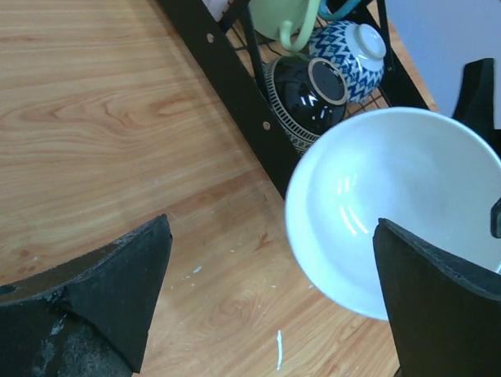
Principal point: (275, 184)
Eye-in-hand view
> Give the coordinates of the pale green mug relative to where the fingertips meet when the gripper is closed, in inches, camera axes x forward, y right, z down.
[9.1, 0.5, -8.1]
